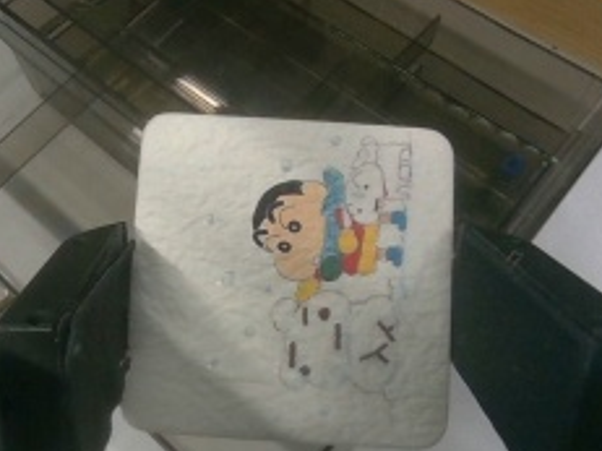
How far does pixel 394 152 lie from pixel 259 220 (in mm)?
24

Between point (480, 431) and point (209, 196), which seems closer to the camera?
point (209, 196)

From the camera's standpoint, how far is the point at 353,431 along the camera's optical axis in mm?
84

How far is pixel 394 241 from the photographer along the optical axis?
89 mm

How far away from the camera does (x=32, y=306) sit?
0.067 m

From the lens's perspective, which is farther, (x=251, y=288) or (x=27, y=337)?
(x=251, y=288)

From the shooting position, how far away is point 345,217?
0.088m

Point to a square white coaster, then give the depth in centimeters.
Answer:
(290, 277), 8.6 centimeters

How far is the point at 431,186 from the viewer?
0.298 ft

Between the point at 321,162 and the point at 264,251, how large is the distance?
0.016 meters

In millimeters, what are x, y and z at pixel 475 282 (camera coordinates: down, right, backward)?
(9, 26, -89)

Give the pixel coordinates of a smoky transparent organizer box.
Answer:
(517, 69)

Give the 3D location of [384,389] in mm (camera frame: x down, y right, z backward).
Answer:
(24, 12, -85)

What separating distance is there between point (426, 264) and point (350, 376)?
2.1 centimetres

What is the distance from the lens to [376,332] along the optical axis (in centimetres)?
8.6

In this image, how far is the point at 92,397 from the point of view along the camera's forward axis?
0.232 ft

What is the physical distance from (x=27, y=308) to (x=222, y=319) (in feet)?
0.095

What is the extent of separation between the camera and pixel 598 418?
7.0 cm

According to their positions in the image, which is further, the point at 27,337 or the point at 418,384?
the point at 418,384
